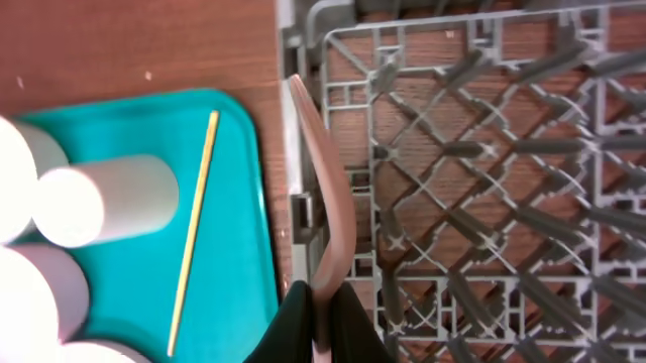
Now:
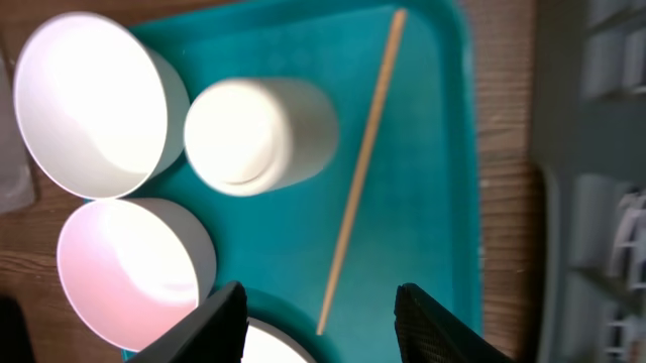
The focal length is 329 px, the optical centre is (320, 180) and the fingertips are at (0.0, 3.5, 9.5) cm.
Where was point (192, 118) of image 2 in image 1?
[37, 194]
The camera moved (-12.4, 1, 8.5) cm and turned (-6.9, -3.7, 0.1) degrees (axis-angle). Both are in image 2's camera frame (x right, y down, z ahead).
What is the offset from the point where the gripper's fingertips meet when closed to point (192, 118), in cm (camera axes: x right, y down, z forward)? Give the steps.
In image 1: (37, 194)
Lens distortion: small
With the camera's turn undone = (37, 194) rotated by (6.9, 3.7, -0.1) degrees = (72, 155)
Shift in x = 72 − 192 = -120 px
Pixels from centre = 72 − 320 = -248 px
Depth = (focal length × move right − pixels from centre × move ahead) ÷ shift = (329 × (-12.4) − (-248) × 8.5) ÷ (-120) = (-4079.6 − (-2108)) ÷ (-120) = -1971.6 ÷ (-120) = 16.4 cm
Right of the camera = (x − centre x) × depth ÷ focal length = (192 − 320) × 16.4 ÷ 329 = -6.4 cm
Down from the camera = (y − centre y) × depth ÷ focal length = (118 − 180) × 16.4 ÷ 329 = -3.1 cm
From the fingertips = (right, down, depth) − fingertips = (-6.4, -3.1, 16.4) − (0.0, 3.5, 9.5) = (-6.4, -6.6, 6.9) cm
Between the fingers? no
